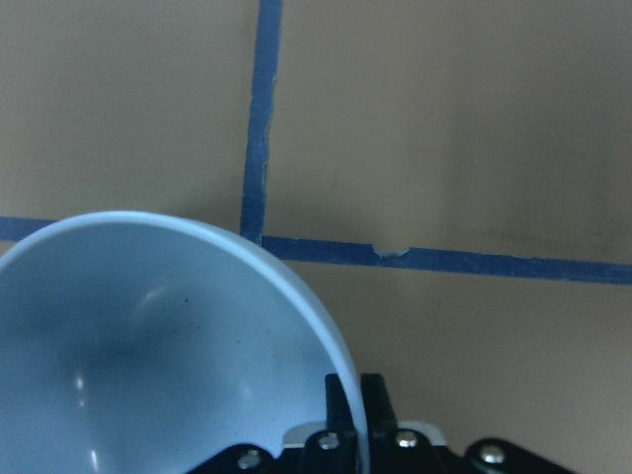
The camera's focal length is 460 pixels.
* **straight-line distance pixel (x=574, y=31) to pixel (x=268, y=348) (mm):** 194
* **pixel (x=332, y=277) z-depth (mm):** 201
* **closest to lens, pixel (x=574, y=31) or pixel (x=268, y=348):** pixel (x=268, y=348)
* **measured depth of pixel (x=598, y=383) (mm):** 218
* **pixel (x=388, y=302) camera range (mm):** 204
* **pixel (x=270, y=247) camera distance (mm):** 198
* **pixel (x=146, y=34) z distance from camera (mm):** 188
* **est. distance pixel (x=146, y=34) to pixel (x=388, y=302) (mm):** 153
